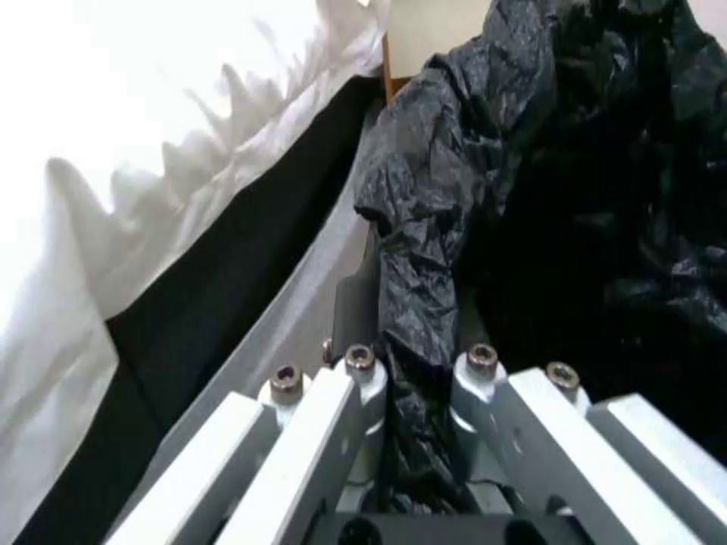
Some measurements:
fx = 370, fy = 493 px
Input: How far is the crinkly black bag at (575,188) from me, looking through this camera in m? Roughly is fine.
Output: About 0.18 meters
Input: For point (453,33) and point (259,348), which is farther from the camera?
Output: Point (453,33)
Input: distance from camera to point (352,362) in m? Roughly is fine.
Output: About 0.10 meters
